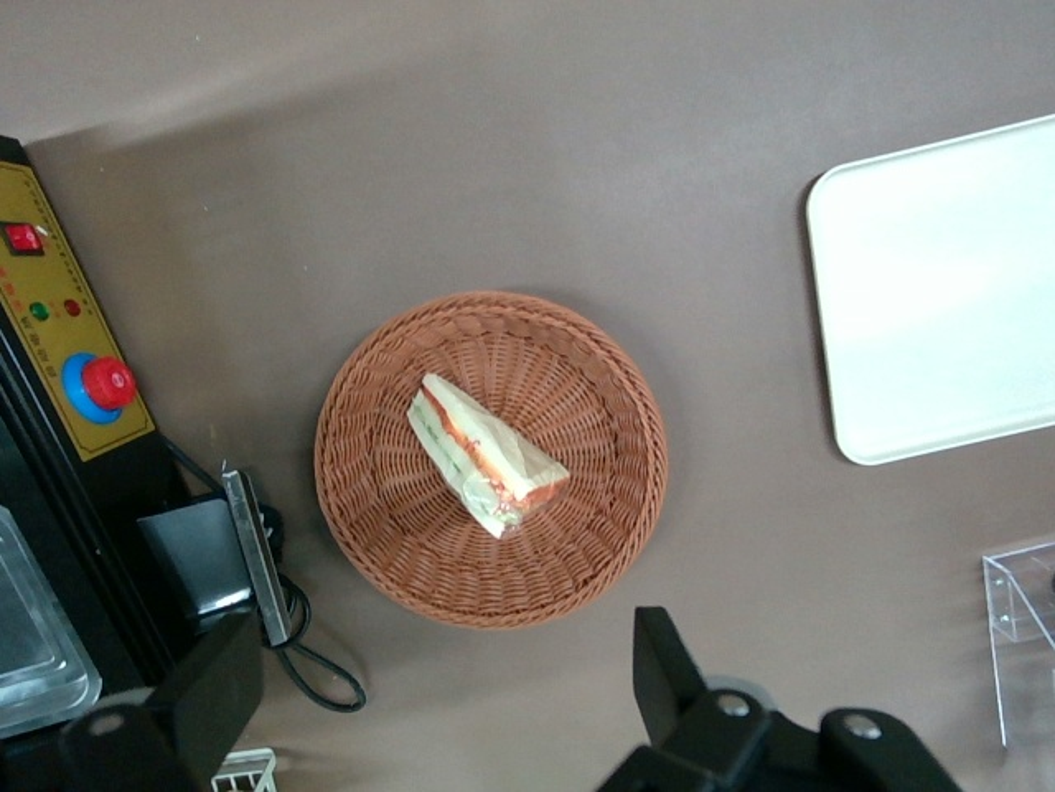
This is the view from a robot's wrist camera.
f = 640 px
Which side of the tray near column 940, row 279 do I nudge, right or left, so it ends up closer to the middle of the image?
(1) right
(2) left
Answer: (1) right
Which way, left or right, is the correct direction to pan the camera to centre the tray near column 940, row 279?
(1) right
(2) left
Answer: (1) right
